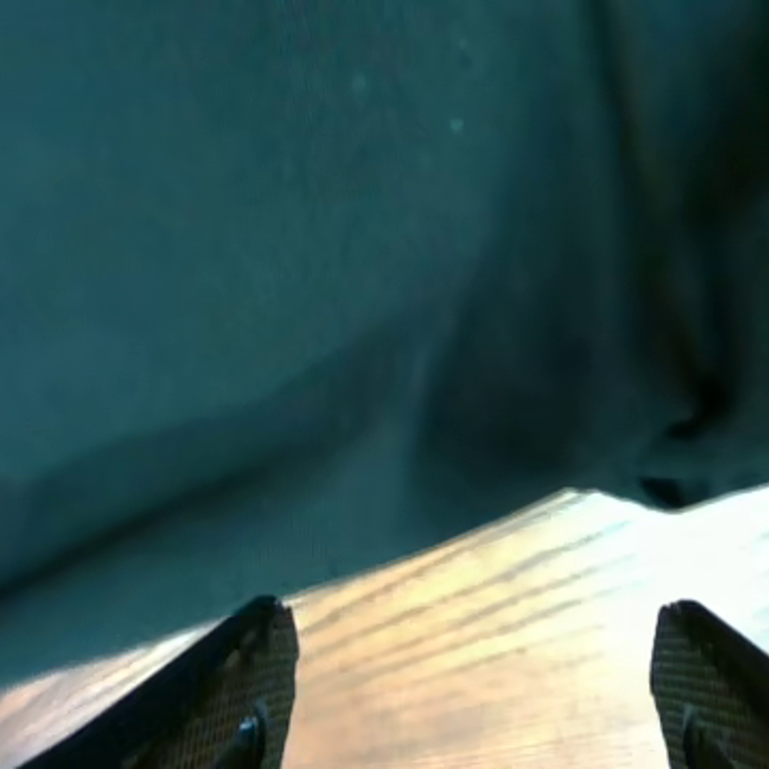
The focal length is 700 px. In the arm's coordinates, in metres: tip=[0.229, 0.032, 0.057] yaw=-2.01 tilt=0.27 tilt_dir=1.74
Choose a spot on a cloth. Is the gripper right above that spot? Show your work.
Cloth: pixel (287, 278)
Where the gripper would land: (541, 382)
Error right in the picture ~ -0.055 m
Error up in the picture ~ 0.019 m
Picture right, in the arm's axes = (cos(yaw), sin(yaw)) = (cos(-2.01), sin(-2.01)) = (-0.425, -0.905)
Picture up, in the arm's axes = (-sin(yaw), cos(yaw)) = (0.905, -0.425)
Move = error right * picture right + error up * picture up = -0.055 * (-0.425, -0.905) + 0.019 * (0.905, -0.425) = (0.041, 0.042) m
Target = tip + move = (0.229, 0.032) + (0.041, 0.042) = (0.270, 0.074) m
Distance to move = sqrt(0.041**2 + 0.042**2) = 0.059 m
Lined up (within 0.02 m)? 0.059 >= 0.02, so no
